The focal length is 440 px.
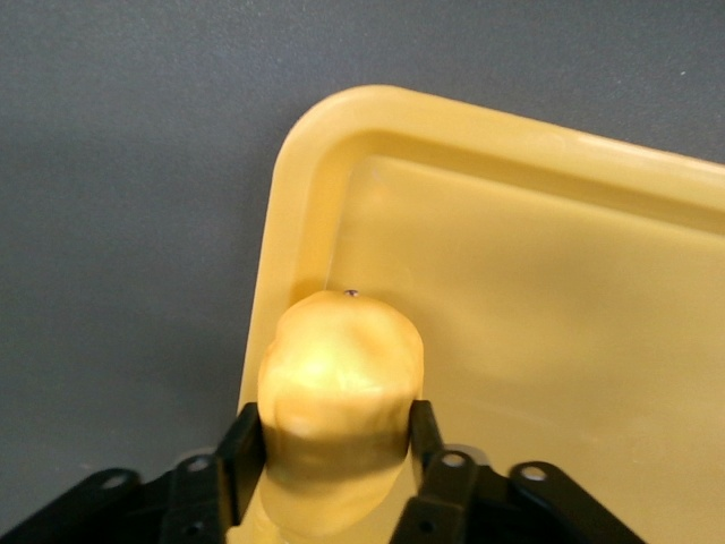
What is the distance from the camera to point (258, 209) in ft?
0.623

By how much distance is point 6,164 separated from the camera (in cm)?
18.9

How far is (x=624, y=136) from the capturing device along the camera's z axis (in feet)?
0.571

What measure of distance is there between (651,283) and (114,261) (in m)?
0.237

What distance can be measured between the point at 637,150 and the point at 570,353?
0.090 meters

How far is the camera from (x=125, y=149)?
185 millimetres

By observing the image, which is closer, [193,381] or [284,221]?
[284,221]

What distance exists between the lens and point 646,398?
7.88 inches

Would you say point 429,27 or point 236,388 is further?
point 236,388

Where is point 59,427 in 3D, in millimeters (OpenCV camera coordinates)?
(-161, 79, 229)

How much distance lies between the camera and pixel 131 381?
218 millimetres

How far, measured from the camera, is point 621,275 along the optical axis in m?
0.184

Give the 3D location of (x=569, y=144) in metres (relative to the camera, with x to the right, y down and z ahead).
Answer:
(0.071, -0.046, 0.153)

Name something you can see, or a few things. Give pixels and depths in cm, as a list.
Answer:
- small oval yellow-orange potato (339, 385): 13.6 cm

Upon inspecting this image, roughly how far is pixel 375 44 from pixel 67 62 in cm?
12.4

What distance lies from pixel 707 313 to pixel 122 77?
26.3cm

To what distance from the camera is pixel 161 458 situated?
232 millimetres

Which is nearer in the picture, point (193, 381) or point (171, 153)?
point (171, 153)
